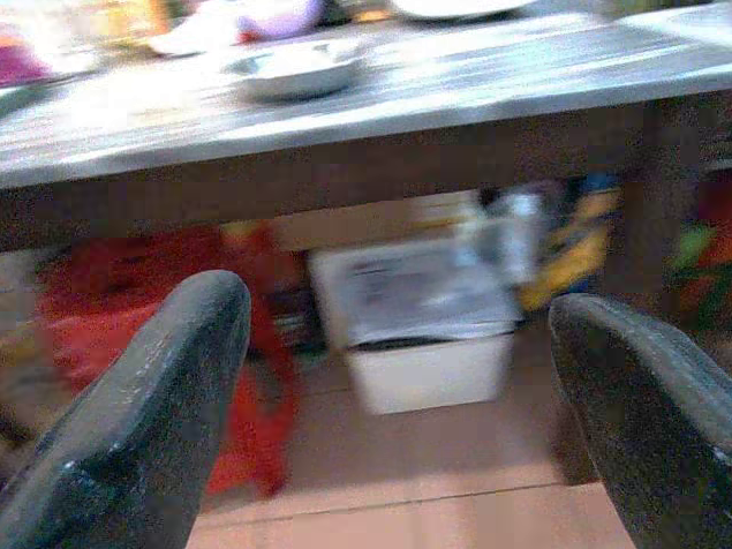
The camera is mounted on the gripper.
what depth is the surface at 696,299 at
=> The depth is 970 mm.
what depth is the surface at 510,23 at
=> The depth is 713 mm.
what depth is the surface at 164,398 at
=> The depth is 63 mm.
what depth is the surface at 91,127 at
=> The depth is 511 mm.
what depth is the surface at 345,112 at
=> The depth is 430 mm.
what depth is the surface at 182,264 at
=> The depth is 766 mm.
